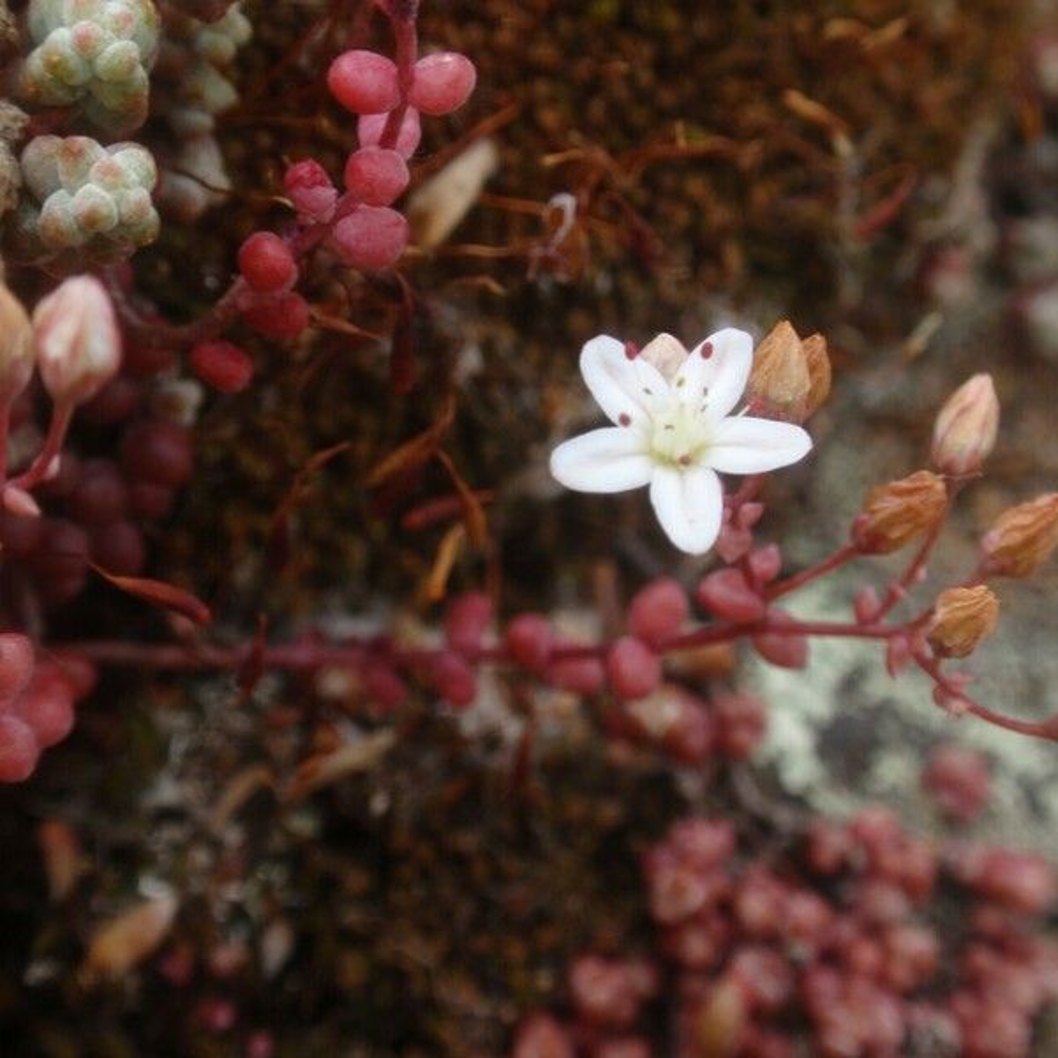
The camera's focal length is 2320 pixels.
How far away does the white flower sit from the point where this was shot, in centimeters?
11.2 cm
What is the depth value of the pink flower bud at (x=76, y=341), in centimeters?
9.9 cm
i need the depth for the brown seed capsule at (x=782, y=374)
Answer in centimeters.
11.0 cm
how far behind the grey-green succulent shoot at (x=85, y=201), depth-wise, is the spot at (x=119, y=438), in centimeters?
2.3 cm
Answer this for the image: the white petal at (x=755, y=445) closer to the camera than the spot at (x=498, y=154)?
yes
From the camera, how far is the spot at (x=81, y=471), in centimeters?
12.6 cm
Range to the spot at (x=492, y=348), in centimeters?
13.9 cm
